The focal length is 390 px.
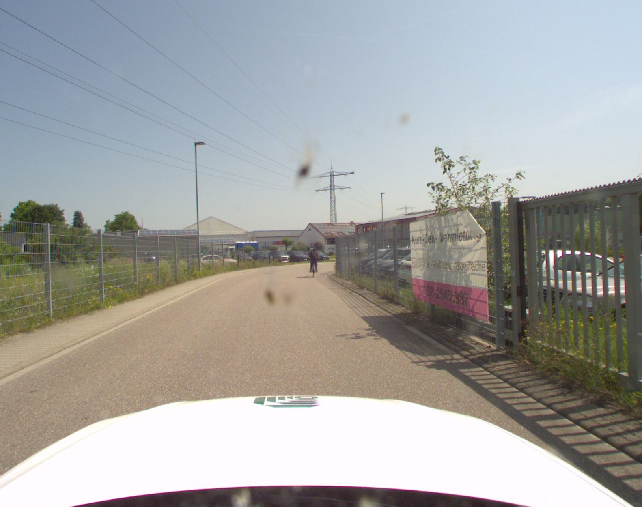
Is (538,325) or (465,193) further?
(465,193)

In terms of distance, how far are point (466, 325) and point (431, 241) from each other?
1776 millimetres

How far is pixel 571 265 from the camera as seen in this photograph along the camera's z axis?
4.79m

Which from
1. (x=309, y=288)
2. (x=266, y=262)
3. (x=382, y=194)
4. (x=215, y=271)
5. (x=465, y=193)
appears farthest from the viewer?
(x=382, y=194)

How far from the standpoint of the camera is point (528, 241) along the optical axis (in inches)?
257

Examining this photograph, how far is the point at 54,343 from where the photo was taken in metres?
5.91

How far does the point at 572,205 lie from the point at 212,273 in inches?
842

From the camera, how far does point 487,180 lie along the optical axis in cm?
806

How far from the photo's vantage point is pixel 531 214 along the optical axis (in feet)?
18.2

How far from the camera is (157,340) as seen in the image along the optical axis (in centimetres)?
642

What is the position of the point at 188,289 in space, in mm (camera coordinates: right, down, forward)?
(-5129, 1354, 14599)

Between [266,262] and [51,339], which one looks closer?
[51,339]

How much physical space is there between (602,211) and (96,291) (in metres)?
10.6

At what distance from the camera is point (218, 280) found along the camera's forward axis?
1981cm

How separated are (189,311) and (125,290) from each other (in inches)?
144

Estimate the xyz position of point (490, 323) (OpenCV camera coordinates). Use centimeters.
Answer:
(256, 106, 639)

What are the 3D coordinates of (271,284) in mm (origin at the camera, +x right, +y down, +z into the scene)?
(-2276, 1335, 17326)

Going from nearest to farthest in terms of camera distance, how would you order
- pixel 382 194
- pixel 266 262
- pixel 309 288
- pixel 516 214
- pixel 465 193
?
pixel 516 214, pixel 465 193, pixel 309 288, pixel 266 262, pixel 382 194

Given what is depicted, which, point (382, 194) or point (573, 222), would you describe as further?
point (382, 194)

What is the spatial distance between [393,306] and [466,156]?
3985 millimetres

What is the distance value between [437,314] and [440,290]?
0.53 meters

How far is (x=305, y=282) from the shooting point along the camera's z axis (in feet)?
59.1

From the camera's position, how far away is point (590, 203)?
4.56m
